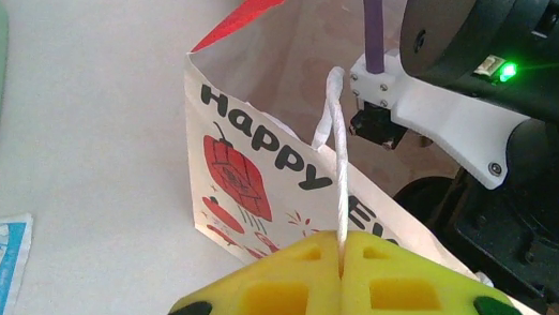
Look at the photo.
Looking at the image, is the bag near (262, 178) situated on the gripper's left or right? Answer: Left.
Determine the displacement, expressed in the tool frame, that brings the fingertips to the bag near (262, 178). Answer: Left: 3.4 cm, down: 3.8 cm and forward: 7.9 cm.
